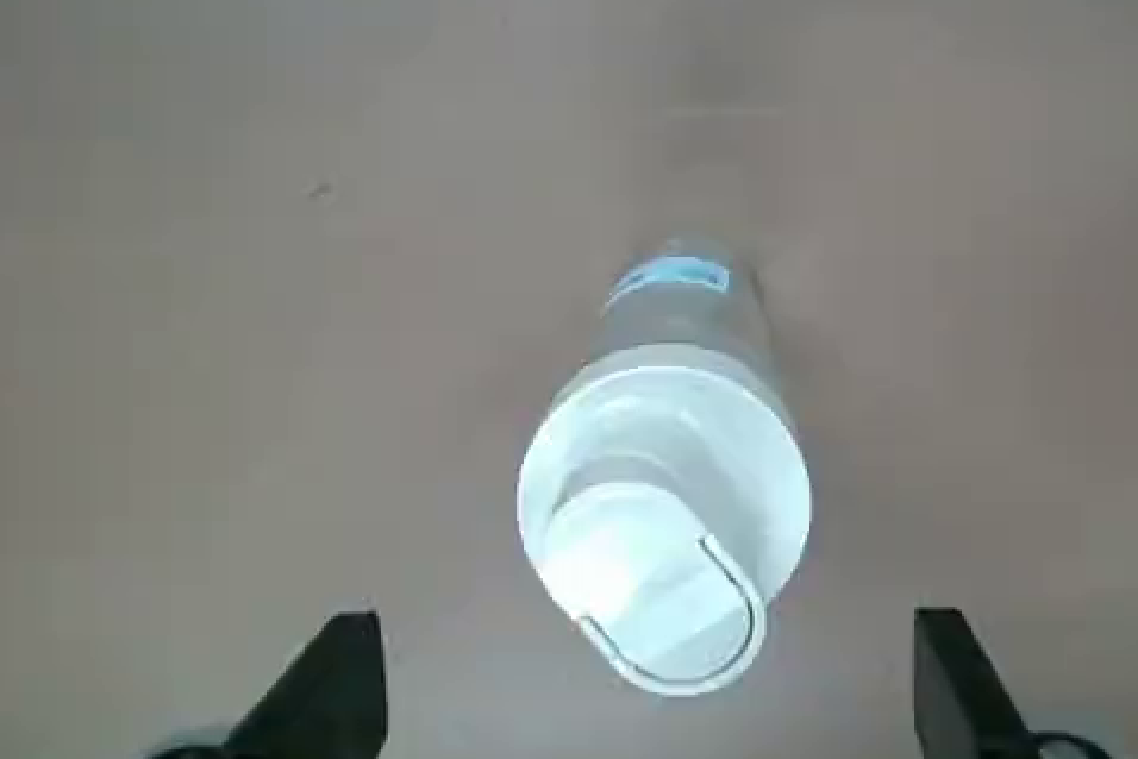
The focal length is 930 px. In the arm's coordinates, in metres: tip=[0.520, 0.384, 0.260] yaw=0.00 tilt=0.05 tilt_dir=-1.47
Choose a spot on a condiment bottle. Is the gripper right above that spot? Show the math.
Condiment bottle: pixel (665, 507)
Spot straight below the gripper: (657, 619)
Error right in the image ≈ 0.002 m
Error up in the image ≈ 0.020 m
Image right, in the arm's axes = (cos(yaw), sin(yaw)) = (cos(0.00), sin(0.00)) = (1.000, 0.000)
Image up, in the arm's axes = (-sin(yaw), cos(yaw)) = (0.000, 1.000)
Move = error right × image right + error up × image up = 0.002 × (1.000, 0.000) + 0.020 × (0.000, 1.000) = (0.002, 0.020) m
New position = tip + move = (0.520, 0.384) + (0.002, 0.020) = (0.522, 0.404) m
Distance to move = √(0.002² + 0.020²) = 0.02010 m
Lined up (within 0.02 m)? 0.02010 ≥ 0.02, so no
